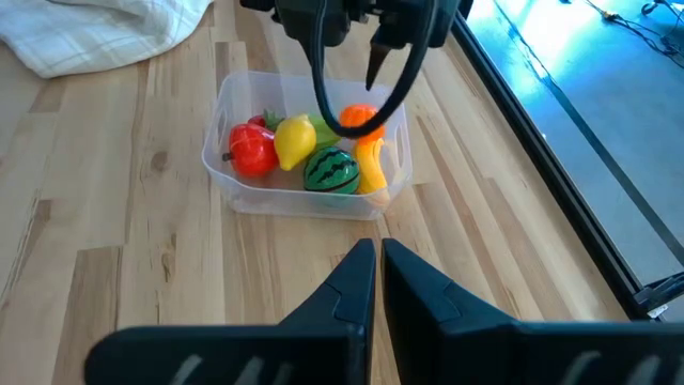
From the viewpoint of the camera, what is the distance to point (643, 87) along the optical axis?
8.415 feet

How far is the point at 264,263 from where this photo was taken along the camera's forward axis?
1.142ft

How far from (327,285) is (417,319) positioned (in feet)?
0.064

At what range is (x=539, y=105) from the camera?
2.282 m

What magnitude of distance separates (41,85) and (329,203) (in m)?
0.408

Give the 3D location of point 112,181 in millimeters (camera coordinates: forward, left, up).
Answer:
(375, 257, 13)

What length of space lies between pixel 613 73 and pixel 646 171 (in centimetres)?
99.1

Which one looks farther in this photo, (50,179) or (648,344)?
(50,179)

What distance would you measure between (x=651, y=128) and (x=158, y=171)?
9.754 ft

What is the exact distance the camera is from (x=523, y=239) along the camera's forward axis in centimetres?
40.8

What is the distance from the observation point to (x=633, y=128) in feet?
7.499

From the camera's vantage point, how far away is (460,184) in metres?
0.443

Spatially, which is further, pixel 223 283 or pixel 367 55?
pixel 367 55

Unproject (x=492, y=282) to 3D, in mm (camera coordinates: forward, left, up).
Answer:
(370, -152, -95)

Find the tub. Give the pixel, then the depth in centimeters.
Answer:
[230, 91], 39.8 centimeters

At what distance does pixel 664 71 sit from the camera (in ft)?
8.930

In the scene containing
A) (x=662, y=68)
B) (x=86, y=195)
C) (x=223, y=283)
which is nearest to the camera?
(x=223, y=283)

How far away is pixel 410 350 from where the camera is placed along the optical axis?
7.4cm
